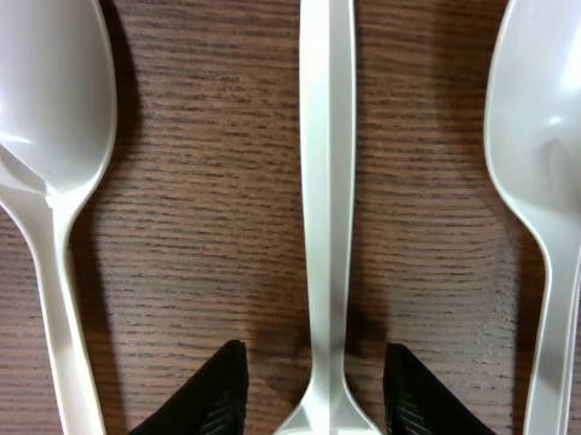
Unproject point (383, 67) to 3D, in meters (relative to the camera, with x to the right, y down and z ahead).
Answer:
(0.019, -0.031, 0.080)

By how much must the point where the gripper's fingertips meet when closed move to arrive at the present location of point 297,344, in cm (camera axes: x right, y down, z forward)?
(-0.4, -0.2, 0.6)

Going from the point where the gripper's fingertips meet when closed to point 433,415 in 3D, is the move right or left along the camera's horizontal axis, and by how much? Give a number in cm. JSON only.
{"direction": "right", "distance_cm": 1.6}

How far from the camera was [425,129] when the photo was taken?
3.26 inches

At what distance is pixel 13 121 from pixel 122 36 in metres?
0.027

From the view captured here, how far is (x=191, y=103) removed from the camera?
0.084 metres

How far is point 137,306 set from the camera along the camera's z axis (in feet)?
0.329

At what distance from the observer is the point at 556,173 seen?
0.241 feet

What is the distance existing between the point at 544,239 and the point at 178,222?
81mm

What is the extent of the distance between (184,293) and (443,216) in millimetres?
65

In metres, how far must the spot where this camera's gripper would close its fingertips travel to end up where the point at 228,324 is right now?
0.023

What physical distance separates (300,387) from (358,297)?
0.031 metres

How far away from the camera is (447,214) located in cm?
8.8

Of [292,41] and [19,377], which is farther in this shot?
[19,377]

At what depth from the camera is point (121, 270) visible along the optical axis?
0.320 ft

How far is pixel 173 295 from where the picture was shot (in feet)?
0.324

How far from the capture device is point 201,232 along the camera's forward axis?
9.3 cm

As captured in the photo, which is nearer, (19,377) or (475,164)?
(475,164)

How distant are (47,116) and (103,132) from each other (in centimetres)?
1.0

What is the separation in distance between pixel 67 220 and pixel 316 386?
70mm

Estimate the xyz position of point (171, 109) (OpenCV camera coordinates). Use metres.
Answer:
(-0.025, -0.023, 0.085)

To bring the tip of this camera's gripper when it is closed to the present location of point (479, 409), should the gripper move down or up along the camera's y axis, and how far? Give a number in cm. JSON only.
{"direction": "down", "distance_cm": 1.8}

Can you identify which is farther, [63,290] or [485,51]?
[63,290]

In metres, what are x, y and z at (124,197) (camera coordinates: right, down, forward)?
(-0.038, -0.005, 0.092)

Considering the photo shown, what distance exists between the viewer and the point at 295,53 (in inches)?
3.15
